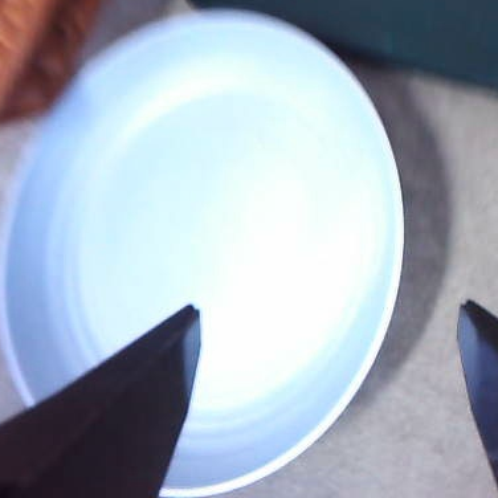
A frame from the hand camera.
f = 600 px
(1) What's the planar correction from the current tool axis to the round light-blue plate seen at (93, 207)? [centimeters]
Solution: left 12.0 cm, then down 5.2 cm
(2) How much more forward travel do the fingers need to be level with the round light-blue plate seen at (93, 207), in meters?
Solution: 0.176 m
